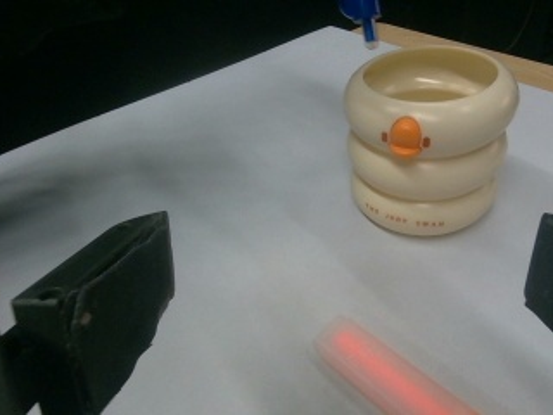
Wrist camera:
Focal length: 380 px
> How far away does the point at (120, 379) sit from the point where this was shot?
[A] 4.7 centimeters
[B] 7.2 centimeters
[B]
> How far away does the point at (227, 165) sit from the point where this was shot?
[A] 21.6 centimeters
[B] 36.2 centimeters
[B]
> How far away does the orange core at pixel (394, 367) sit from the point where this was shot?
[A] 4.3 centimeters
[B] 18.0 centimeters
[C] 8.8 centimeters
[B]
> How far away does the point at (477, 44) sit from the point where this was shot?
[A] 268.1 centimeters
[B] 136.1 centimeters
[B]
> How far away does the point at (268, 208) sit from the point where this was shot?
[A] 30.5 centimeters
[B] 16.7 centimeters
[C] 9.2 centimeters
[A]
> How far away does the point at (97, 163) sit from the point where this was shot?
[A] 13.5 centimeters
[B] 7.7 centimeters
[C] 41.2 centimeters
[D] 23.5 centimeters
[C]
